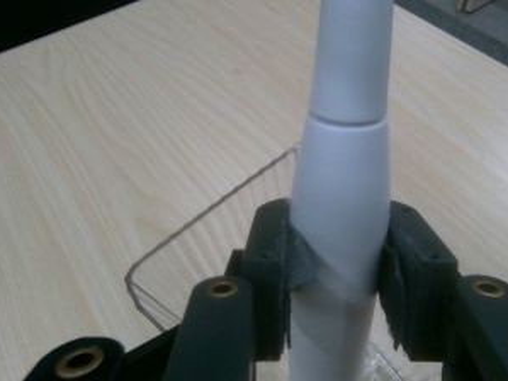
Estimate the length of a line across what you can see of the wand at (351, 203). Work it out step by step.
Physical size: about 2.3 cm
Edges: (291, 203), (389, 204)
Size in the image = sqrt((389 - 291)^2 + (204 - 203)^2) = 98 px
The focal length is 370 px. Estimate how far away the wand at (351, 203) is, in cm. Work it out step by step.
Depth = focal length * physical size / size in the image = 370 * 2.3 / 98 = 8.7 cm
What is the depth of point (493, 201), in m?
0.27
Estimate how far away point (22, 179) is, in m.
0.30
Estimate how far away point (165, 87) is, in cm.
35.2
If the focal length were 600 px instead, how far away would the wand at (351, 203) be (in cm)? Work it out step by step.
Depth = focal length * physical size / size in the image = 600 * 2.3 / 98 = 14.1 cm
